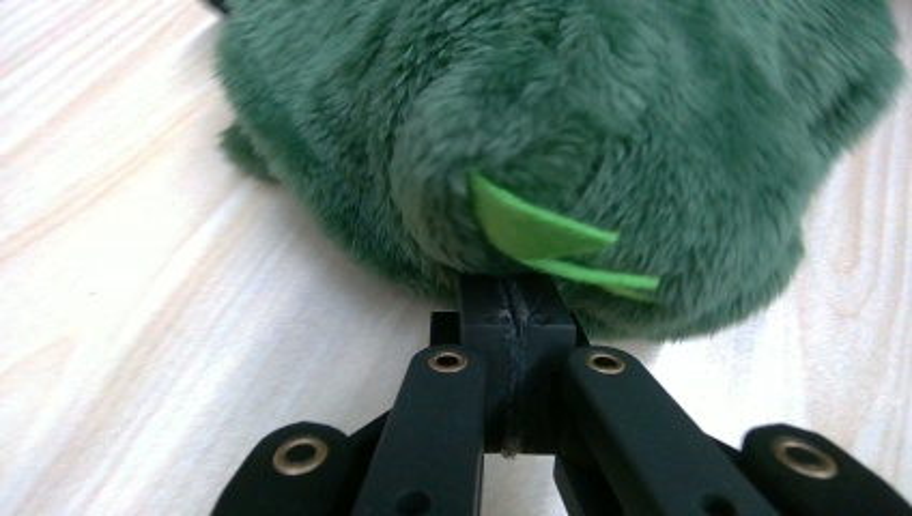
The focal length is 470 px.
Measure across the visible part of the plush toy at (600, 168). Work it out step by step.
Actual span ≈ 13.1 cm
Edge pixels: (248, 168), (827, 168)
Apparent span = 827 - 248 = 579 px
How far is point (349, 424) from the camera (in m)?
0.10
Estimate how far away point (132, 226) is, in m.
0.12
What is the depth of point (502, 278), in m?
0.09
